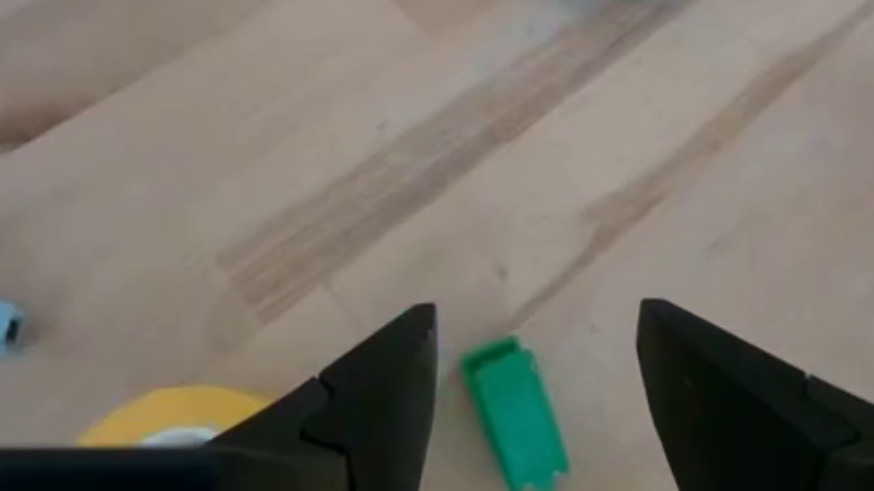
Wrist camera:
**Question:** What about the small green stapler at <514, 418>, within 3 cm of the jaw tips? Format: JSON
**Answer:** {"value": false}

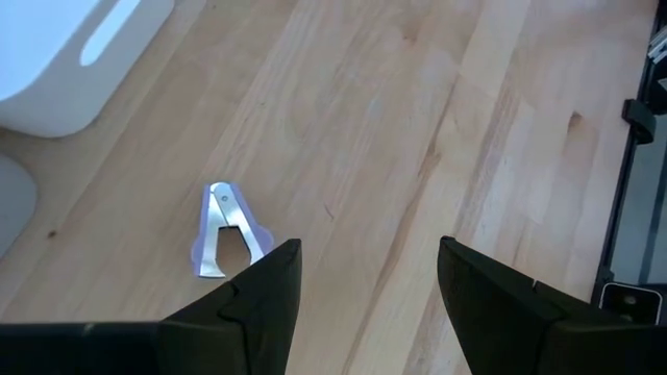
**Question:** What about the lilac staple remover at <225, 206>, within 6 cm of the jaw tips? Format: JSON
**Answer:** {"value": false}

